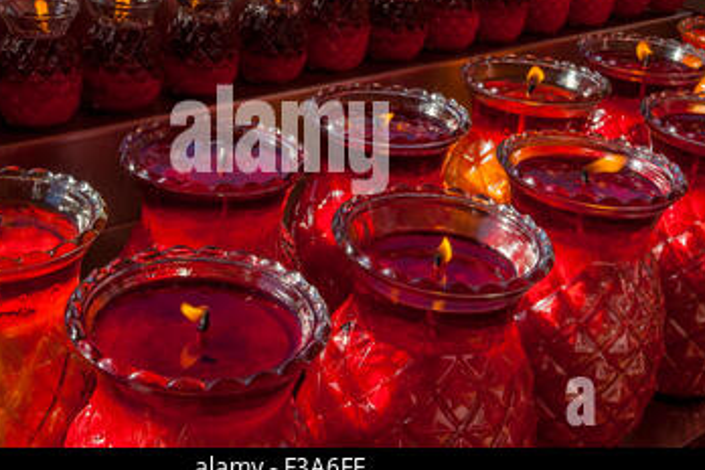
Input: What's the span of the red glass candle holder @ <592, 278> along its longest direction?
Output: About 16.1 cm
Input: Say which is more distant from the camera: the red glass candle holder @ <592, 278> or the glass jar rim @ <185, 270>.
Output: The red glass candle holder
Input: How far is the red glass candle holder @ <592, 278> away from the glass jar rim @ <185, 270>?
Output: About 22.4 cm
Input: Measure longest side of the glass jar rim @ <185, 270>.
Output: About 11.4 cm
